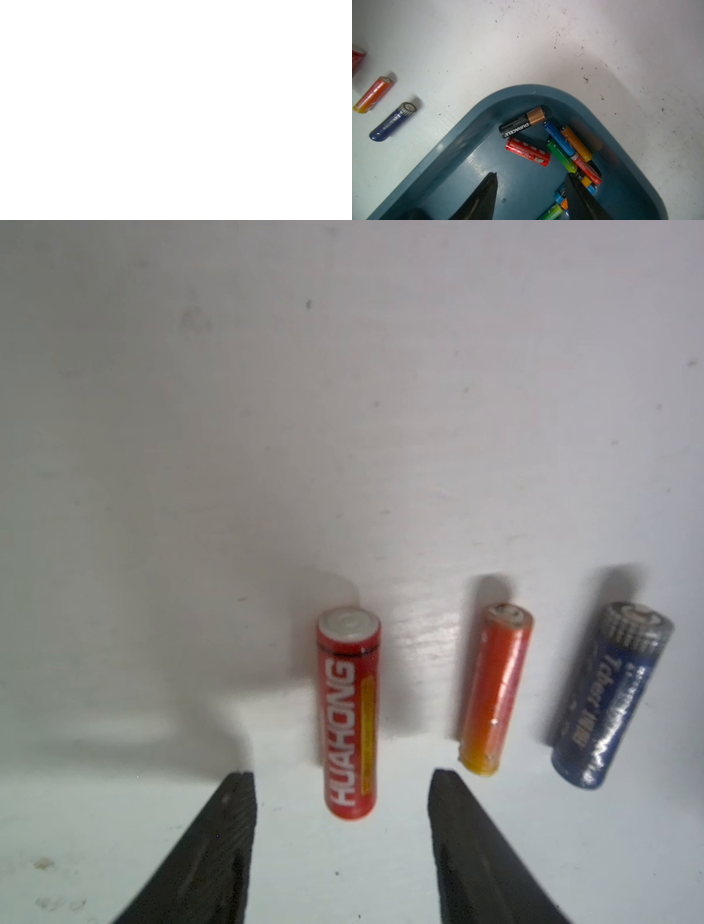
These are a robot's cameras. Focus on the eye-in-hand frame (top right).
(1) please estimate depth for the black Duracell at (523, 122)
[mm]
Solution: Approx. 126 millimetres
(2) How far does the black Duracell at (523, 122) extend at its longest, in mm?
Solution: Approx. 50 millimetres
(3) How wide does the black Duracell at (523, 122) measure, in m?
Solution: Approx. 0.014 metres
